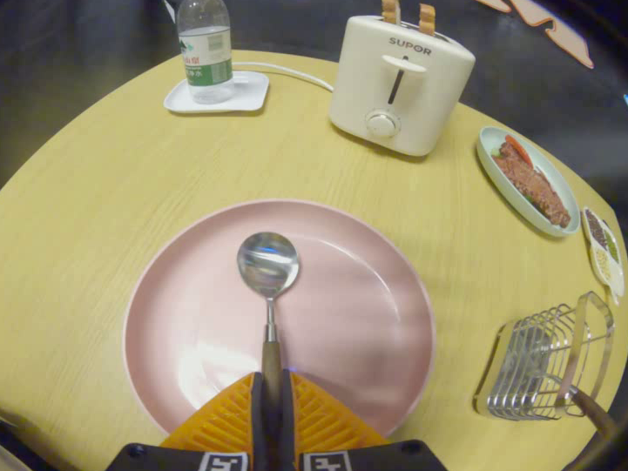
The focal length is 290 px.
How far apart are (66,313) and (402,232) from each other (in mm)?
326

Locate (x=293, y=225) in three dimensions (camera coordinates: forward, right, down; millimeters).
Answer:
(235, -17, -10)

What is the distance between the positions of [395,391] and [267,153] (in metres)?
0.287

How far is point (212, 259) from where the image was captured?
211 mm

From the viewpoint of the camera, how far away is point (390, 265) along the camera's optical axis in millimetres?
222

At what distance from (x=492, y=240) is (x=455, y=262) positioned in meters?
0.072

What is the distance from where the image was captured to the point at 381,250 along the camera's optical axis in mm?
226

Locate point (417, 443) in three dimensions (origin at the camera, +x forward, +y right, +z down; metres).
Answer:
(0.060, 0.035, 0.070)

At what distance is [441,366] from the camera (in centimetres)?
19.6

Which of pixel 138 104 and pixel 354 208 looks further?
pixel 138 104

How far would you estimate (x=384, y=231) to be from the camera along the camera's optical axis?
0.862ft

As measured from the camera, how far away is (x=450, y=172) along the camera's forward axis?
12.97 inches

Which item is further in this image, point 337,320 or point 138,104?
point 138,104

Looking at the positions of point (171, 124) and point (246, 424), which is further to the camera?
point (171, 124)

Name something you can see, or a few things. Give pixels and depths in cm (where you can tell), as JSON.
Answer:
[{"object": "desk", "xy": [77, 201], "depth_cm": 24.2}, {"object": "spoon", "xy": [268, 288], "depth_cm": 20.2}, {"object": "pink plate", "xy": [374, 306], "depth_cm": 21.0}, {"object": "wire cutlery holder", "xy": [539, 363]}]

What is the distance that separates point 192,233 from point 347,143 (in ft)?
0.737

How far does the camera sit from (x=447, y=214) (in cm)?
28.8

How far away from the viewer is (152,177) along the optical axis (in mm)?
268
